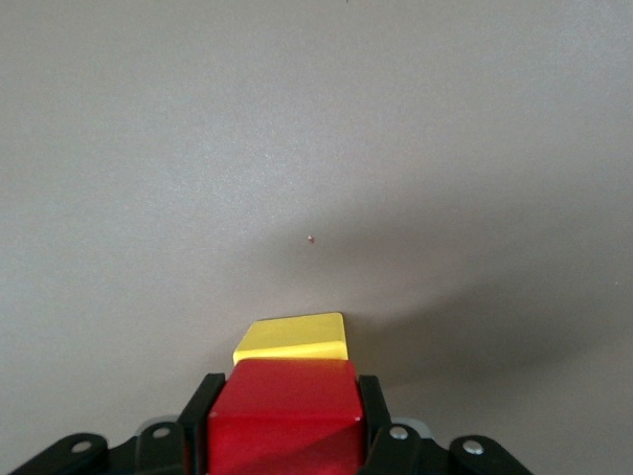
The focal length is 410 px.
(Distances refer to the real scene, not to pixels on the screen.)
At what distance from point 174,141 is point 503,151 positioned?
17.1 cm

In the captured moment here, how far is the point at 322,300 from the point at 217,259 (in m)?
0.06

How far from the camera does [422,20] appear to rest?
0.20m

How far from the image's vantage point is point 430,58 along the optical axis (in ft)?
0.67

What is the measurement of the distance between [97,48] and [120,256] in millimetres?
109

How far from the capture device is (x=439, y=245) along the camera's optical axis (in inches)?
8.45

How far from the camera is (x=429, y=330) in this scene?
21.9 cm

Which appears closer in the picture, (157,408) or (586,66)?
(586,66)

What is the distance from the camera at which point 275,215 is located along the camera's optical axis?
0.21m

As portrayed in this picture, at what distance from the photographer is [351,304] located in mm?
219

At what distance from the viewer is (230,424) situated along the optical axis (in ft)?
0.38

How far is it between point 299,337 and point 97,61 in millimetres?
174

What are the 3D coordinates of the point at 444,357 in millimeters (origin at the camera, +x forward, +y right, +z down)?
(221, 70, 66)

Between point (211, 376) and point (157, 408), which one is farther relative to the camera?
point (157, 408)

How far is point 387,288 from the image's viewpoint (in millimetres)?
218

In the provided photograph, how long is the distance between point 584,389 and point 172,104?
0.888ft

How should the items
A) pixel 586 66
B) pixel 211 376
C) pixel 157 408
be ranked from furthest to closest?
1. pixel 157 408
2. pixel 586 66
3. pixel 211 376

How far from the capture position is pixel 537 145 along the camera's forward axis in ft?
0.68

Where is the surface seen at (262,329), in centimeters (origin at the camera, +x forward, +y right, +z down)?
(20.0, -2.7, 4.5)

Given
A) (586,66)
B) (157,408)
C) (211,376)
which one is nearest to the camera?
(211,376)

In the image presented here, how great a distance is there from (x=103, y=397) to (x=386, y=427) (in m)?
0.18

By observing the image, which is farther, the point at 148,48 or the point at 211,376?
the point at 148,48

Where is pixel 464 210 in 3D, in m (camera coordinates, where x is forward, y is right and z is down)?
(0.212, 0.077, -0.014)
